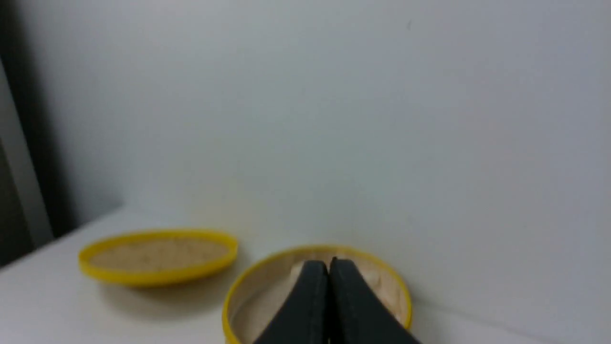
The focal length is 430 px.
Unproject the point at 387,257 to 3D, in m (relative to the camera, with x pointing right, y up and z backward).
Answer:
(0.116, -0.123, -0.688)

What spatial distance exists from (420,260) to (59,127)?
821 millimetres

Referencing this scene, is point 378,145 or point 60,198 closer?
point 378,145

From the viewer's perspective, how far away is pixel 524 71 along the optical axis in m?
0.48

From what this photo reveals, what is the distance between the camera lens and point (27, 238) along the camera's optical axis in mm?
997

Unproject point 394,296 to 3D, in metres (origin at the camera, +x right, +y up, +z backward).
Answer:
(0.112, -0.164, -0.609)

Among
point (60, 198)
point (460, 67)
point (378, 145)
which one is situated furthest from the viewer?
point (60, 198)

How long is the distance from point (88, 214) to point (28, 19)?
457 millimetres

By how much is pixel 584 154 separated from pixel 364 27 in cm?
29.4

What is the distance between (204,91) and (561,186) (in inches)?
21.11

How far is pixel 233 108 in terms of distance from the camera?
70.1 cm

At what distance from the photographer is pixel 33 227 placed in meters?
1.00

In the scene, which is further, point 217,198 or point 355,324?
point 217,198

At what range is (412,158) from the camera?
23.22 inches

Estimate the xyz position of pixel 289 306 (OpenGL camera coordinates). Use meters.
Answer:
(-0.005, -0.026, -0.090)

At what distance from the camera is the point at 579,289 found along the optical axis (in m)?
0.56

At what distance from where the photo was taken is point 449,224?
0.61 m

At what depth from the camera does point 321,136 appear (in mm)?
645

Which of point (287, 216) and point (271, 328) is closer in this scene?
point (271, 328)

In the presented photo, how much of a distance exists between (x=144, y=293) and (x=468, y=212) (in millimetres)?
539

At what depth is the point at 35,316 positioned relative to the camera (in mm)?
699

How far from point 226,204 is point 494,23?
0.54m

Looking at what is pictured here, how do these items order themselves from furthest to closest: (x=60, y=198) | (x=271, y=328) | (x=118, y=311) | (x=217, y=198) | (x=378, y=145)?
(x=60, y=198) → (x=217, y=198) → (x=118, y=311) → (x=378, y=145) → (x=271, y=328)
